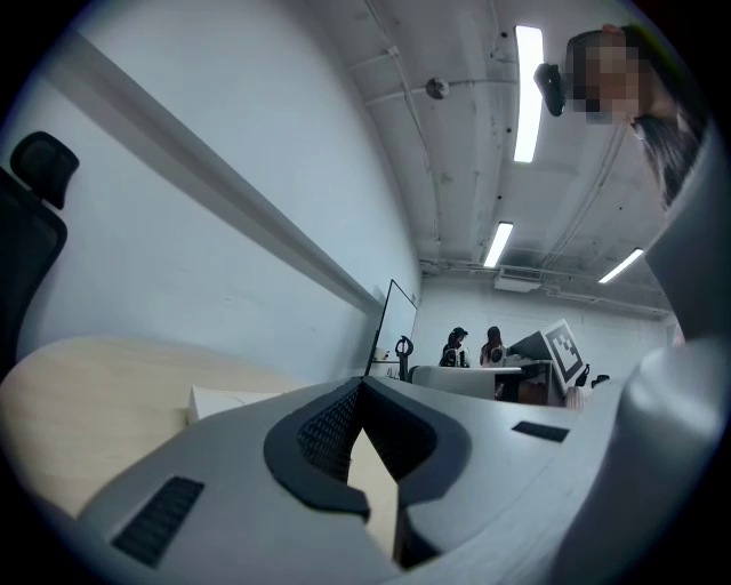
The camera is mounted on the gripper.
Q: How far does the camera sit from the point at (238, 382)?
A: 495 mm
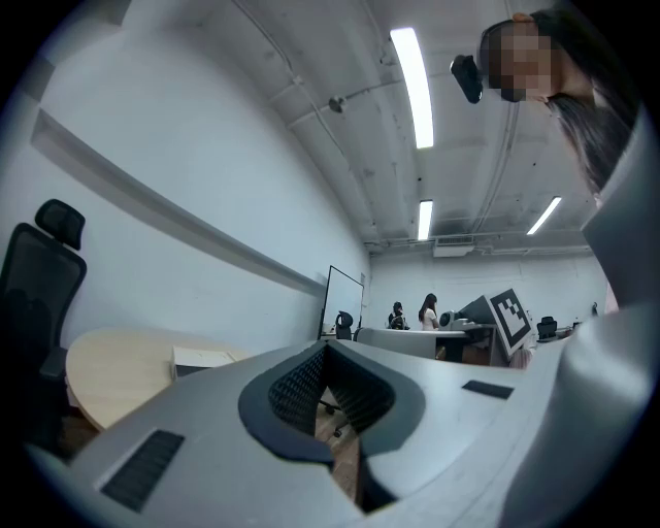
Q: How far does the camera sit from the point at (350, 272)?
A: 2999 mm
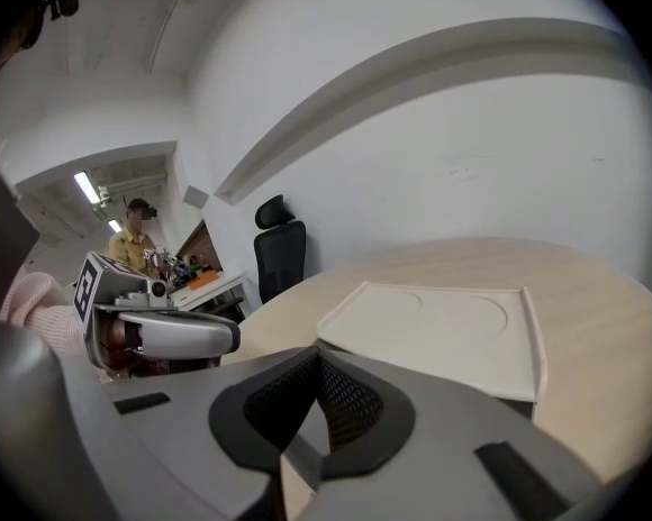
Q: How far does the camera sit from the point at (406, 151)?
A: 578 mm
